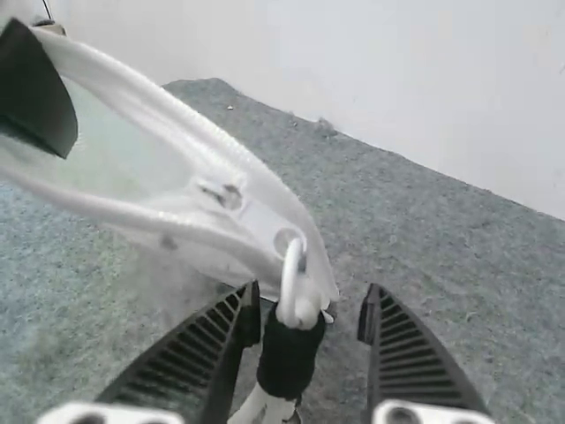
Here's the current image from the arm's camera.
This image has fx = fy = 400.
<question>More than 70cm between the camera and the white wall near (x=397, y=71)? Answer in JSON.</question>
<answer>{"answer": false}</answer>
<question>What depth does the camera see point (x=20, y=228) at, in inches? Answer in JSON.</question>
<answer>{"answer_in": 13.6}</answer>
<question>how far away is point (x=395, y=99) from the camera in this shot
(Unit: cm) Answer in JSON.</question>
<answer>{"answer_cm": 42.9}</answer>
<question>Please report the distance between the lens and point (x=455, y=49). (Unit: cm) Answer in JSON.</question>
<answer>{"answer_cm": 36.5}</answer>
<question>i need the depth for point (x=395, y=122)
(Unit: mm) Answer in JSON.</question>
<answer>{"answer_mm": 442}</answer>
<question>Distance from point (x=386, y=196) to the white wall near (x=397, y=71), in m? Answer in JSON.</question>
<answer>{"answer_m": 0.137}</answer>
